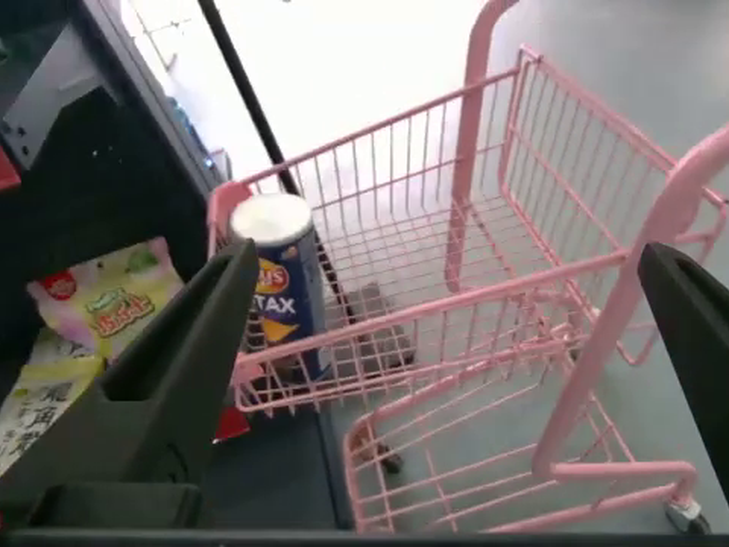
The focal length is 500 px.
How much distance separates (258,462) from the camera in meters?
1.034

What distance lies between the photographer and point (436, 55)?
267.5 centimetres

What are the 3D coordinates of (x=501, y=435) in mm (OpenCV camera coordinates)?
(309, 363, 1095)

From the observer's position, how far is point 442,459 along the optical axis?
108.8cm

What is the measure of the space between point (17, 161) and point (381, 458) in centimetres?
83.6

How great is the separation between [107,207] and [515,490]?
914 mm

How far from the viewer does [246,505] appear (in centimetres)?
98.0

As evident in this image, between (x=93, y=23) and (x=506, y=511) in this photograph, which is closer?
(x=93, y=23)

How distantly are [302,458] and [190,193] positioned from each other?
21.95 inches

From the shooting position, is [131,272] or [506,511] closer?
[131,272]

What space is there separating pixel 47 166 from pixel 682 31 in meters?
2.820

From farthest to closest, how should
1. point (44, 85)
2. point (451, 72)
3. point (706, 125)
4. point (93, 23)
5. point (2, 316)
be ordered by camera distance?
point (451, 72)
point (706, 125)
point (2, 316)
point (93, 23)
point (44, 85)

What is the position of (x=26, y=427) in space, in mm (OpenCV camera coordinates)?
(-449, 206, 705)

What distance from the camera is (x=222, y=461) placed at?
1056 millimetres

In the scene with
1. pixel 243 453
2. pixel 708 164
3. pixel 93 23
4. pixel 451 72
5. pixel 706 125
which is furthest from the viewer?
pixel 451 72

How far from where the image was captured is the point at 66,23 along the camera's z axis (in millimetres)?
583

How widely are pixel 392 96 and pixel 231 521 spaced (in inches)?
78.99

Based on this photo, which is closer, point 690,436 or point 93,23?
point 93,23

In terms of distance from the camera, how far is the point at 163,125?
0.728 meters

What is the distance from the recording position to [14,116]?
1.327 feet

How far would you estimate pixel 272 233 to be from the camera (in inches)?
16.34

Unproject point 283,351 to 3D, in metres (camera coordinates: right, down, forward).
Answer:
(-0.067, 0.066, 0.427)

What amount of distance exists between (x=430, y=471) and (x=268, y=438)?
1.159ft
